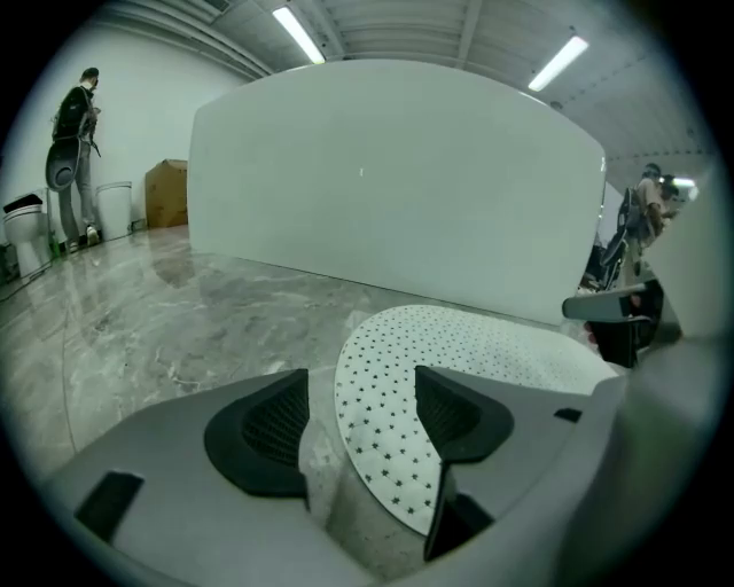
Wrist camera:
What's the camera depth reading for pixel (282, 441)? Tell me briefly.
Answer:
It's 59 millimeters away.
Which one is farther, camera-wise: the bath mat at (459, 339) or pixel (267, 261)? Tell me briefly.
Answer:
The more distant is pixel (267, 261).
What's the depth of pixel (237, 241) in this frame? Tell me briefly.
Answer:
Around 453 millimeters.
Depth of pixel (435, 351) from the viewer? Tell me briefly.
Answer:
I'd say 234 millimeters.
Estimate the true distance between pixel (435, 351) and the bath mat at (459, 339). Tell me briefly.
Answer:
~65 millimeters
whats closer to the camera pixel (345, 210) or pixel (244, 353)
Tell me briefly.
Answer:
Going with pixel (244, 353).
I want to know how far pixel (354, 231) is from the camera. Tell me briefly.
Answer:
It's about 382 millimeters away.
